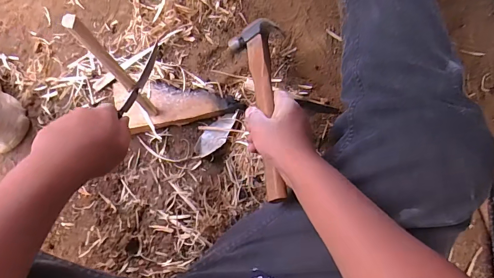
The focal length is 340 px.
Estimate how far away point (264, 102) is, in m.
0.454
